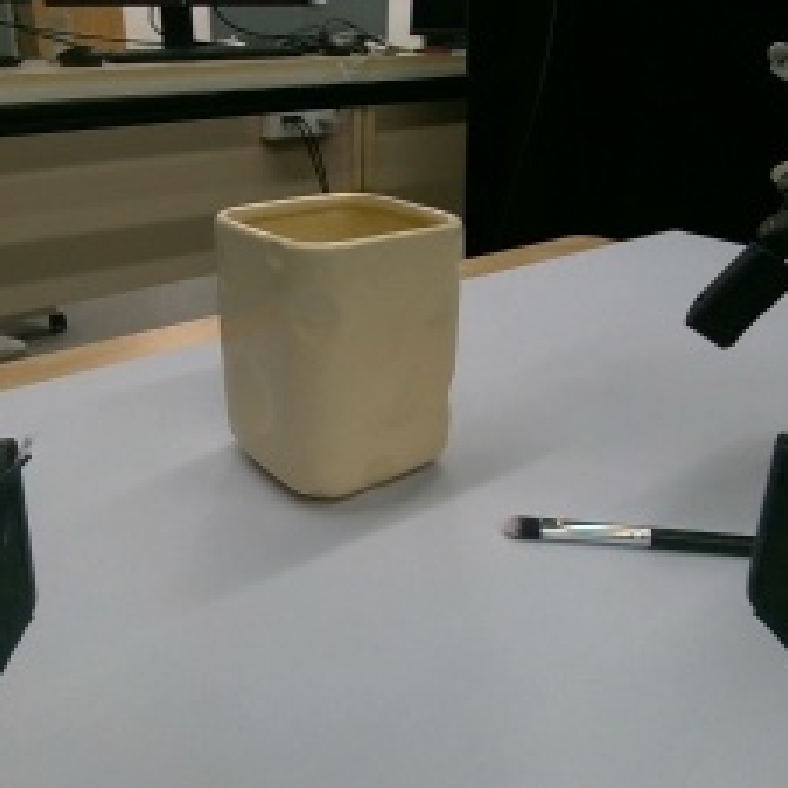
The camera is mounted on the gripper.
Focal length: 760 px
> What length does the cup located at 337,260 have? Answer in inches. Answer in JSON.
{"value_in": 5.4}
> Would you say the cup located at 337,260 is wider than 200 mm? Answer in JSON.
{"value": false}
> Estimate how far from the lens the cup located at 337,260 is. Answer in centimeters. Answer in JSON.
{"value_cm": 26.6}
